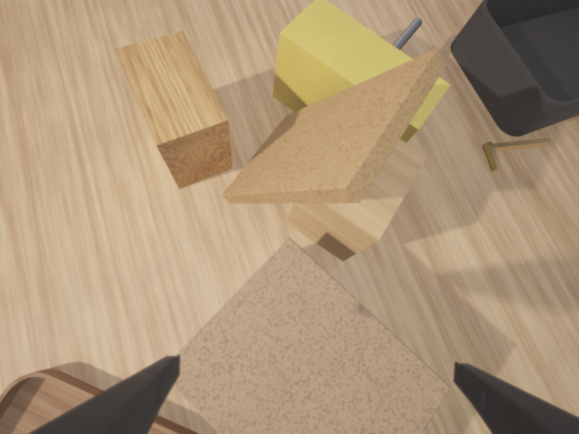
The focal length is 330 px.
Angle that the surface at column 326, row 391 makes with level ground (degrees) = 0
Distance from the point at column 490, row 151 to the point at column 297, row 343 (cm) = 22.0
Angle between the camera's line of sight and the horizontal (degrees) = 71
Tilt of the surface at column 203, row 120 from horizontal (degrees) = 0
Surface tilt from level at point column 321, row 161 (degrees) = 59
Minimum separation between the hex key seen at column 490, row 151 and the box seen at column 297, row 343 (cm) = 16.6
